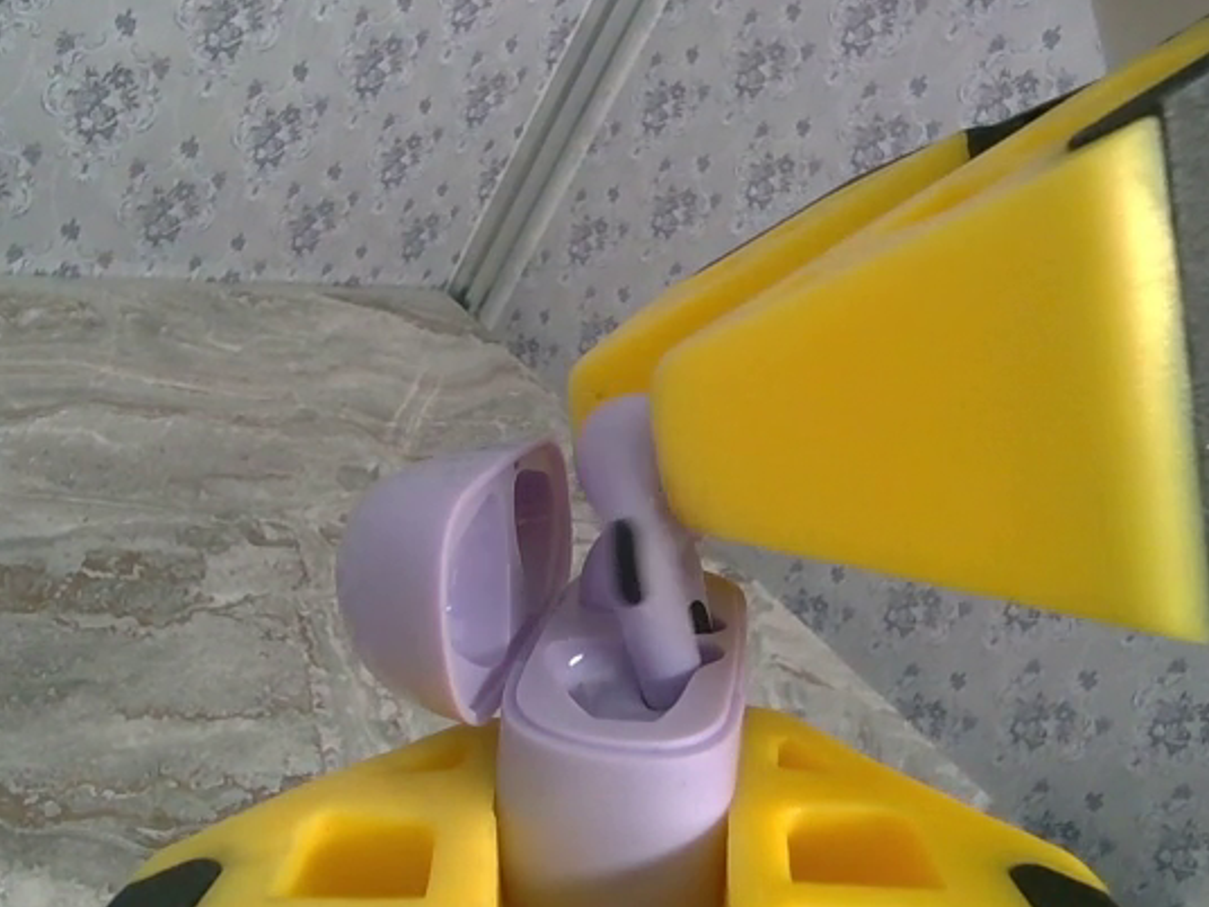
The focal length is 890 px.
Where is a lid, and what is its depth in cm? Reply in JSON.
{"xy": [454, 562], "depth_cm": 7.3}
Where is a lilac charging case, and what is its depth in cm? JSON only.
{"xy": [463, 608], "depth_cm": 7.5}
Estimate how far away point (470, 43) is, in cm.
66.7
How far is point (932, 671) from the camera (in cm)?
66.7
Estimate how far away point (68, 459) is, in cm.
40.7
